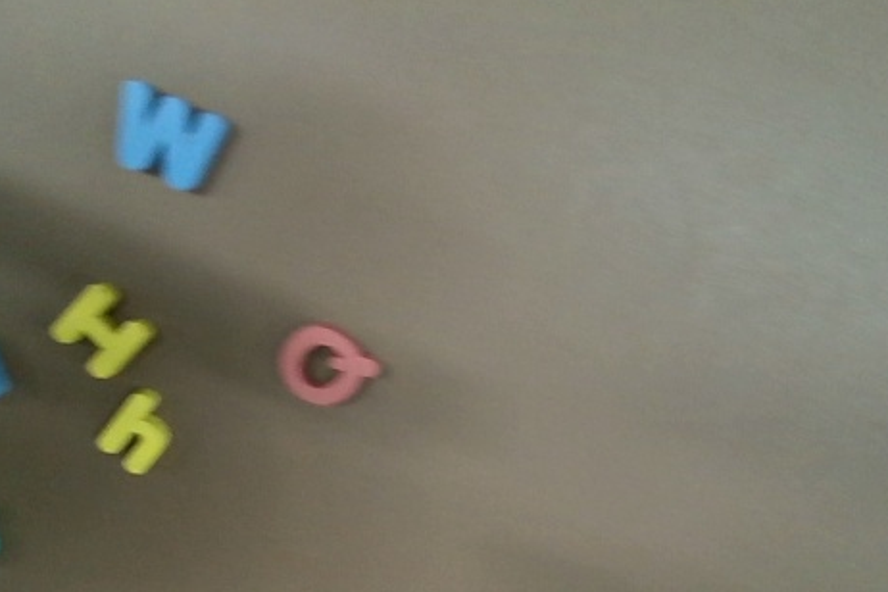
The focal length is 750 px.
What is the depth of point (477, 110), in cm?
27.2
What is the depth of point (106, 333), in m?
0.305
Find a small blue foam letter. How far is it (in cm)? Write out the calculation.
Pixel: (173, 139)
Edges: (117, 117), (214, 159)
Apparent size = √((214 - 117)² + (159 - 117)²) = 106 px
Physical size ≈ 3.9 cm
Distance = focal length × physical size / apparent size = 750 × 3.9 / 106 = 27.6 cm
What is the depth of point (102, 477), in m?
0.336
